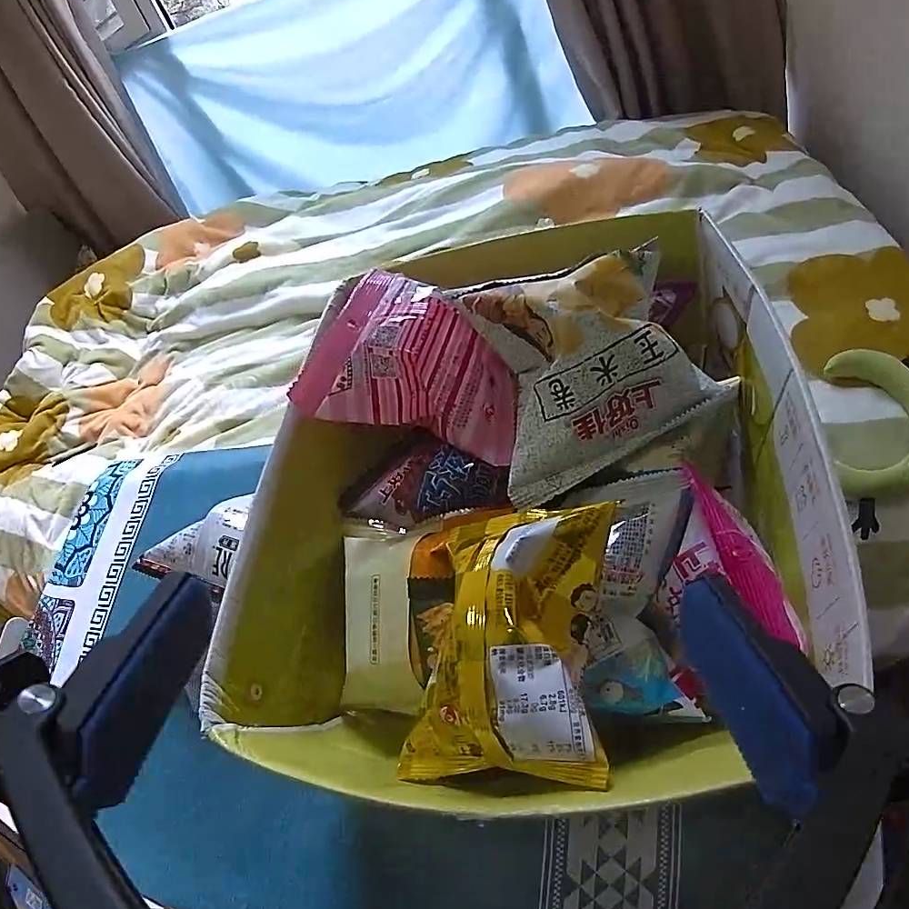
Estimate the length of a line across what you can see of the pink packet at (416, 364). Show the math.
Actual span ≈ 7.4 cm
Endpoints: (400, 425), (436, 290)
Apparent span = √((436 − 400)² + (425 − 290)²) = 140 px
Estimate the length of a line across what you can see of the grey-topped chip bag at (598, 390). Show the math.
Actual span ≈ 9.0 cm
Endpoints: (563, 273), (619, 459)
Apparent span = √((619 − 563)² + (459 − 273)²) = 194 px
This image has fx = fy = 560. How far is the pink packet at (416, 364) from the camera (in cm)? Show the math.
Depth = focal length × actual span ÷ apparent span = 560 × 7.4 ÷ 140 = 29.6 cm
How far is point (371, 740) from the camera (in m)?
0.250
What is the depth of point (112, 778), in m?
0.063
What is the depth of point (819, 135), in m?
0.975
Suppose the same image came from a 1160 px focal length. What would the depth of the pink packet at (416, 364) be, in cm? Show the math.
Depth = focal length × actual span ÷ apparent span = 1160 × 7.4 ÷ 140 = 61.3 cm
